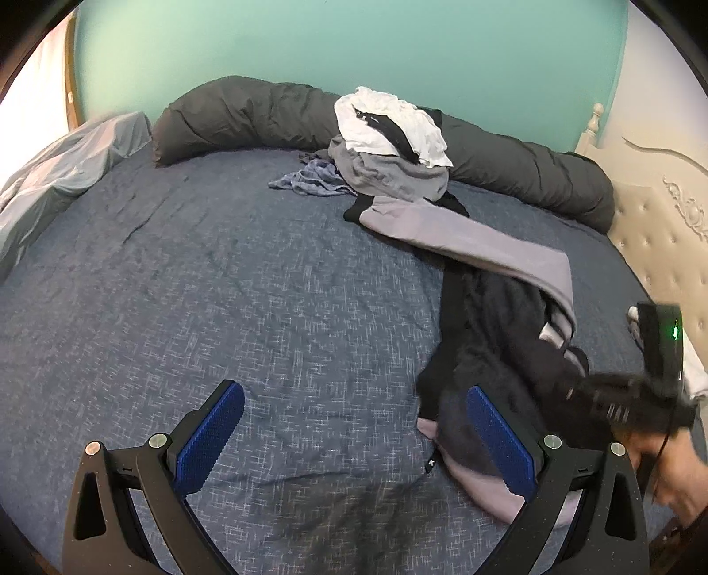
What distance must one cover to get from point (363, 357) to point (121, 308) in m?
0.37

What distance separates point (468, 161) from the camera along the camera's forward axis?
2.320 ft

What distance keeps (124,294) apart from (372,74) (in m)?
0.99

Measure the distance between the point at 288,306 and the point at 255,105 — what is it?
63.9 cm

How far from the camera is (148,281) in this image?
1.120 feet

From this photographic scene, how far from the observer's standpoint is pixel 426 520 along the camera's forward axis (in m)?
0.20

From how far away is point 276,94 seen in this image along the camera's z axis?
625 mm

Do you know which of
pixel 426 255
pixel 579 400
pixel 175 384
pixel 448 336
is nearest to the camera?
pixel 579 400

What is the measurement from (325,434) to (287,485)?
6.9cm

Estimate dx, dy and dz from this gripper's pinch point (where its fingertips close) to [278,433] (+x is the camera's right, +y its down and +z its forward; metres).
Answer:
(-0.078, 0.100, 0.117)

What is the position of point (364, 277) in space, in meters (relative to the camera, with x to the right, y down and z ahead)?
(0.013, -0.036, 0.412)

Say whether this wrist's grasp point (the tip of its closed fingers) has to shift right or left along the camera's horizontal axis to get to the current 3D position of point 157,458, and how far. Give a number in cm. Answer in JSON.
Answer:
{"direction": "left", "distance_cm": 5.6}

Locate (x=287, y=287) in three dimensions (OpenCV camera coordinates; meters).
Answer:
(-0.096, -0.020, 0.377)

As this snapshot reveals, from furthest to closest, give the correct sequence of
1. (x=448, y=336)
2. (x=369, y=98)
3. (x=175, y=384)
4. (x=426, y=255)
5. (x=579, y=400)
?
(x=369, y=98) > (x=426, y=255) > (x=448, y=336) > (x=175, y=384) > (x=579, y=400)

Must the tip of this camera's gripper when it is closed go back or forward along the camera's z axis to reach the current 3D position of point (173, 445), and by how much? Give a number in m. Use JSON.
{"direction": "back", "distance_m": 0.071}

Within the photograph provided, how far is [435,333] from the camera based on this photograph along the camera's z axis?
36.1 cm

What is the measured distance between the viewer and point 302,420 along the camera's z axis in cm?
26.1

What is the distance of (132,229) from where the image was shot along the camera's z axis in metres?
0.41

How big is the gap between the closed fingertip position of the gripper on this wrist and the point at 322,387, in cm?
17.3

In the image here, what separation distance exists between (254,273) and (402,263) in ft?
0.78

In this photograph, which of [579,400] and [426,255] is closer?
[579,400]

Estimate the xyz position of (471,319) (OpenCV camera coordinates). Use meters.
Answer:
(0.159, 0.024, 0.351)

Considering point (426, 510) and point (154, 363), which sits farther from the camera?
point (154, 363)

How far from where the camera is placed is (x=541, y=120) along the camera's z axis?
783 millimetres

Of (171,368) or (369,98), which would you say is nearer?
(171,368)

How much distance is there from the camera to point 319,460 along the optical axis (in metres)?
0.24

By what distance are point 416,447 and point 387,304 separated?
7.87 inches
